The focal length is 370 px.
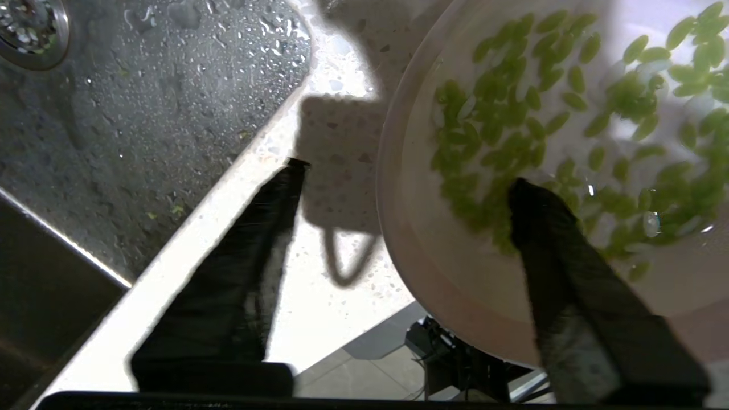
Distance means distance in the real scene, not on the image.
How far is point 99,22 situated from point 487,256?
410mm

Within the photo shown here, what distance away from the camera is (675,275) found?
12.1 centimetres

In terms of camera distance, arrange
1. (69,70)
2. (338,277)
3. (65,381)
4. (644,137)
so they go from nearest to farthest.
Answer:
(644,137)
(338,277)
(65,381)
(69,70)

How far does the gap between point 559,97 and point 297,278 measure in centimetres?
12.5

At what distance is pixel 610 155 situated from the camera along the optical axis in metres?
0.12

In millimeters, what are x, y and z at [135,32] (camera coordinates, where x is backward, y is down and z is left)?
(-343, -166, 214)

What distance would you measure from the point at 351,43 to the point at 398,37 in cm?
1.5

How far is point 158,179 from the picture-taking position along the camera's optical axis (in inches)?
16.41

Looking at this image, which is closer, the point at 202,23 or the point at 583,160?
the point at 583,160

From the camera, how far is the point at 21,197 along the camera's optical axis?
46.6cm

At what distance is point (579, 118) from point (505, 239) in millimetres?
47

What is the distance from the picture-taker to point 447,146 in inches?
4.74

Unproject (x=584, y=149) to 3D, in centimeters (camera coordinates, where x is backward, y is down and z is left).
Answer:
(-12.4, -2.0, -7.4)

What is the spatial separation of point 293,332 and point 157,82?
1.006 feet

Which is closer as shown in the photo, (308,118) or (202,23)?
(308,118)

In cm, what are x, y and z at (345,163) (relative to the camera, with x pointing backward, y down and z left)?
(-13.6, -1.7, 0.7)

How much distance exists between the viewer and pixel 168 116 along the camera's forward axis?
376 millimetres

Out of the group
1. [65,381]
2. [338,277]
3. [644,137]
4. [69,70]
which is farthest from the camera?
[69,70]

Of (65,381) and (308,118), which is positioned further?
(65,381)

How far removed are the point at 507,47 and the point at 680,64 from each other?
0.05 meters

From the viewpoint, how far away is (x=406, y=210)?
11.2cm

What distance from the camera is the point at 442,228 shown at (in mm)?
125

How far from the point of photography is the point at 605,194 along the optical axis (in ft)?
0.41
